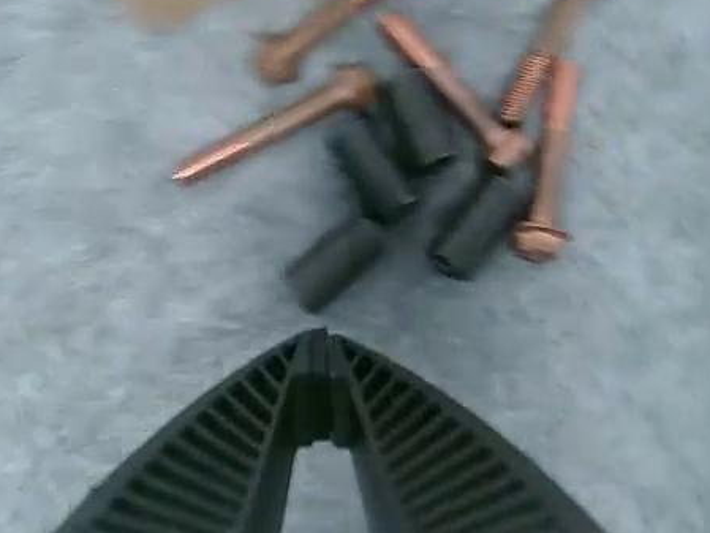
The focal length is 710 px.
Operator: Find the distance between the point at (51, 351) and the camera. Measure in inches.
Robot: 9.6
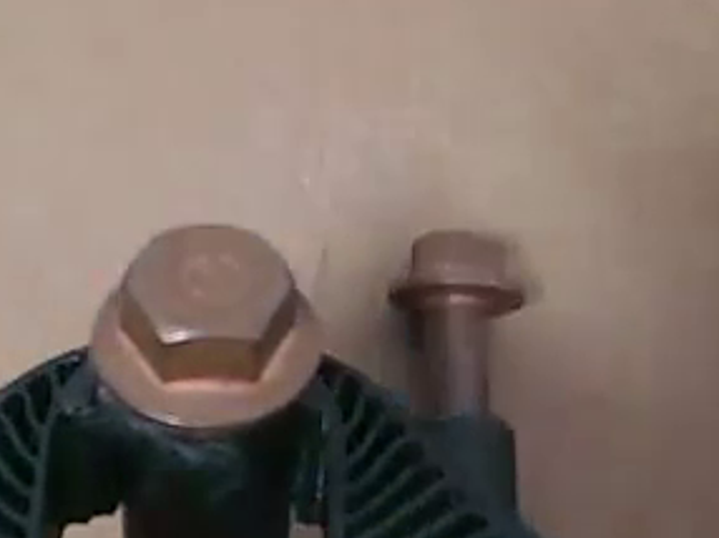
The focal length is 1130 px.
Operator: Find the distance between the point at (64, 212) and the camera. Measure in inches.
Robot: 7.4
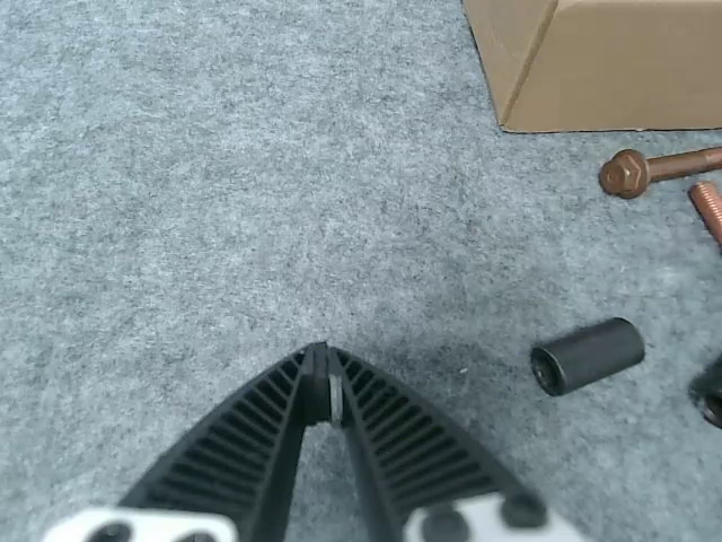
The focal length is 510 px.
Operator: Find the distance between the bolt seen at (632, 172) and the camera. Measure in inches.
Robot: 8.3
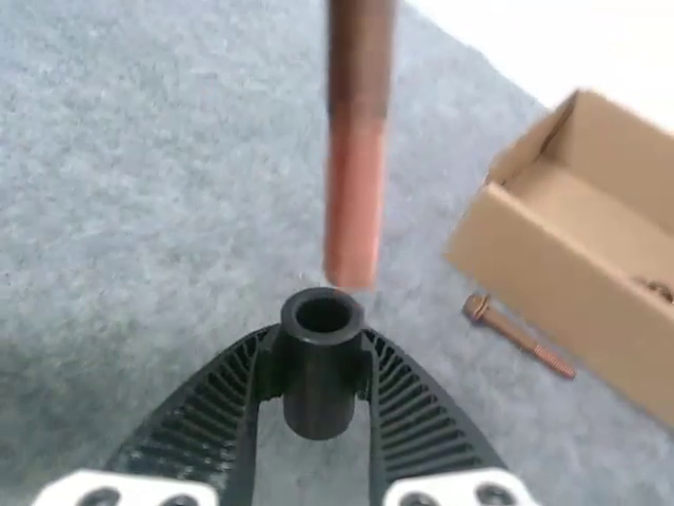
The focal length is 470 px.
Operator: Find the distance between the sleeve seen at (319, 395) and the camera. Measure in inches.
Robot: 4.8
